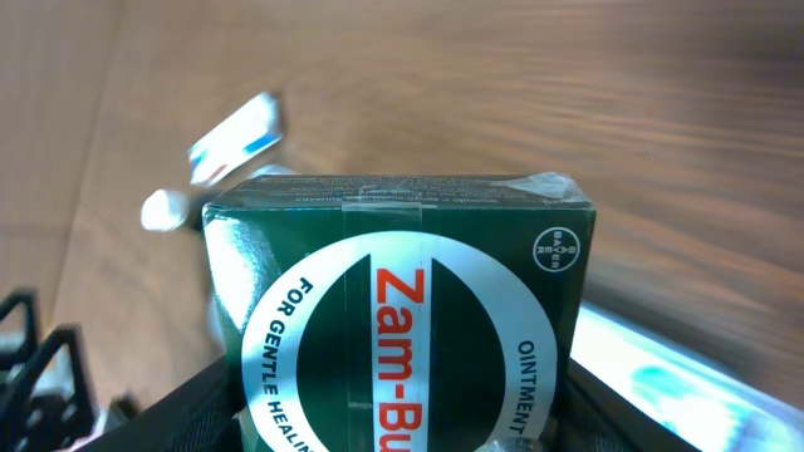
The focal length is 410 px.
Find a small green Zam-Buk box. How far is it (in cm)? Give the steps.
Pixel: (397, 281)
Edge pixels: (219, 315), (576, 312)
Span in the image = √((576 − 219)² + (315 − 312)²) = 357 px
Actual span ≈ 6.2 cm
Depth = focal length × actual span ÷ span in the image = 410 × 6.2 ÷ 357 = 7.1 cm
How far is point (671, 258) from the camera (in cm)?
22.8
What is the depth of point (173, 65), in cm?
58.7
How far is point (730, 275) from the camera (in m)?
0.213
